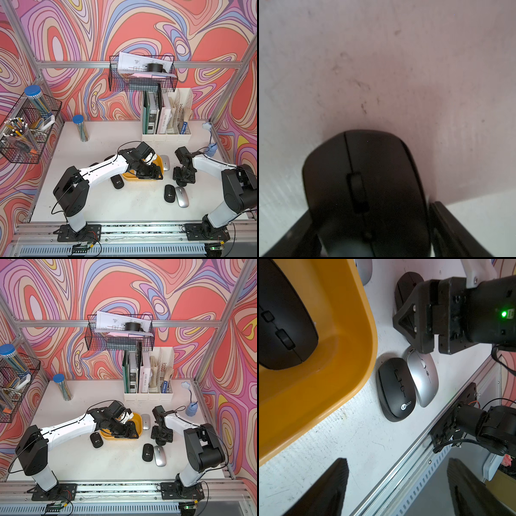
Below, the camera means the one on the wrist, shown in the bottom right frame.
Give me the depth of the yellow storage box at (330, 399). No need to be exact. 128 mm
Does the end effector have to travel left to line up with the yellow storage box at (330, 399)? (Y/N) Y
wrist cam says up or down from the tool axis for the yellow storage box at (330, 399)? up
